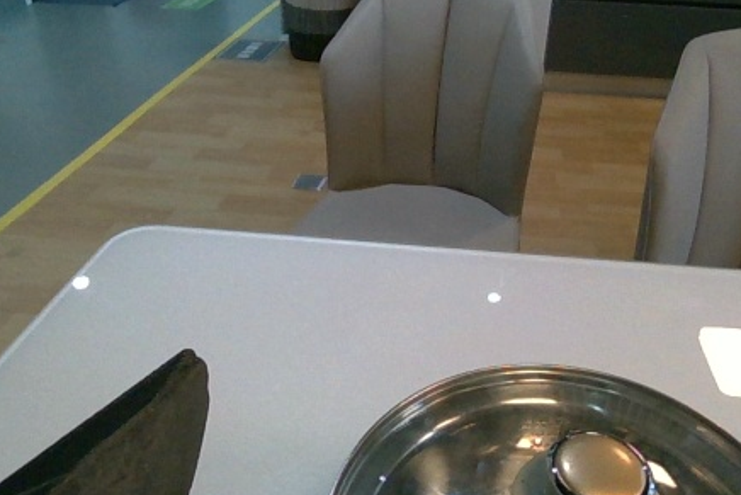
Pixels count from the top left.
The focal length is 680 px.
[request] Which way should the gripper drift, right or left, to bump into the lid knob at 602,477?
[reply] right
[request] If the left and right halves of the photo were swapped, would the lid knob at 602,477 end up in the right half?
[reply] no
